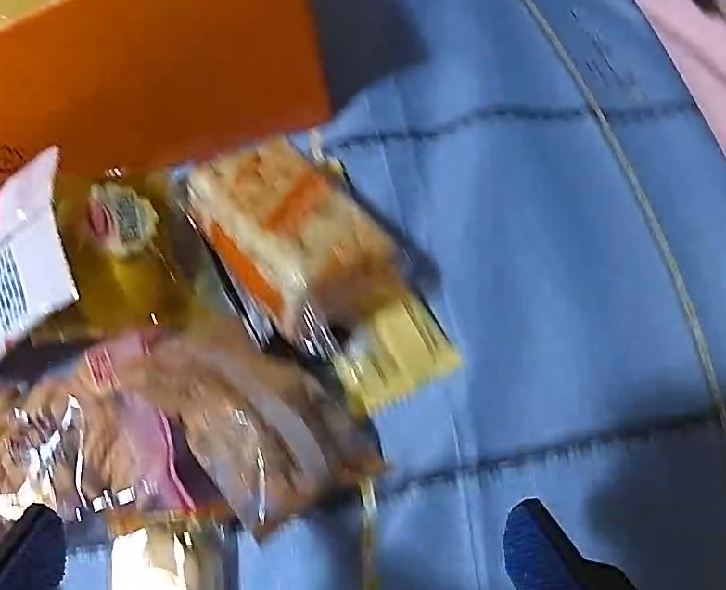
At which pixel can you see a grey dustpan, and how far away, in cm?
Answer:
not in the image
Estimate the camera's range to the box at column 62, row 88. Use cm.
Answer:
~21.6 cm
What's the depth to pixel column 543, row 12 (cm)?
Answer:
~32.5 cm
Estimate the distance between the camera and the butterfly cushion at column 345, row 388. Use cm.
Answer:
no butterfly cushion in view
